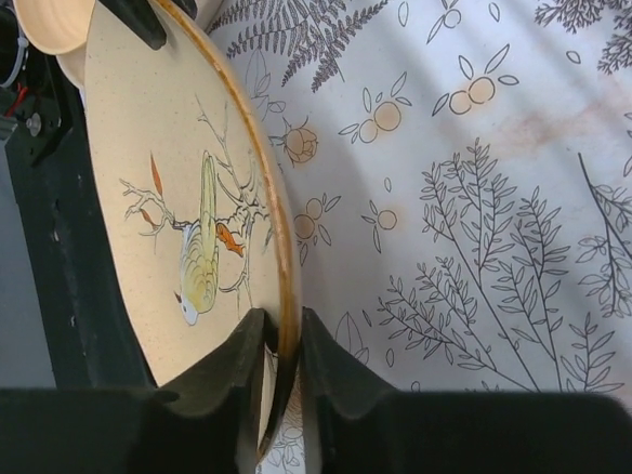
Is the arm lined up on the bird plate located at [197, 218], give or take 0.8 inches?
no
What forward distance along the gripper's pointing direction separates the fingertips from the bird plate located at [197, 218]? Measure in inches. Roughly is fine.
2
